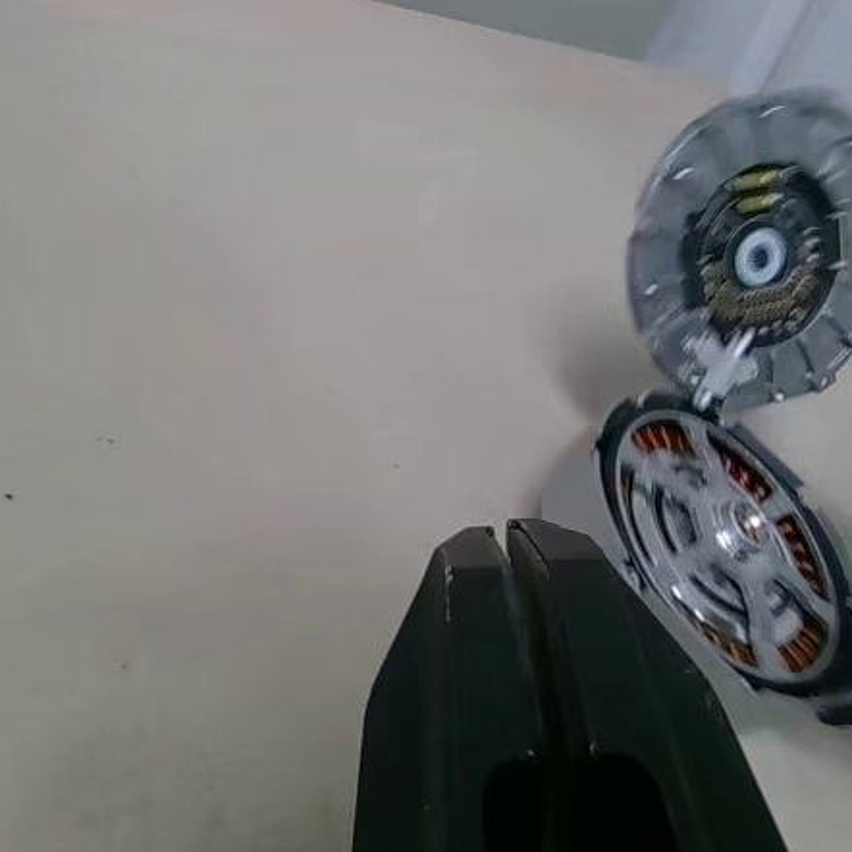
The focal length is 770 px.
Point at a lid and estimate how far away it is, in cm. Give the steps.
Location: (762, 251)
Edge pixels: (746, 97), (777, 400)
Size in the image = √((777 − 746)² + (400 − 97)²) = 305 px
Real size ≈ 8.5 cm
Distance = focal length × real size ÷ size in the image = 770 × 8.5 ÷ 305 = 21.5 cm
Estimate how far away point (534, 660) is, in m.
0.072
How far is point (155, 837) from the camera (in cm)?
12.7
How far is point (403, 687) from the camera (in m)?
0.070
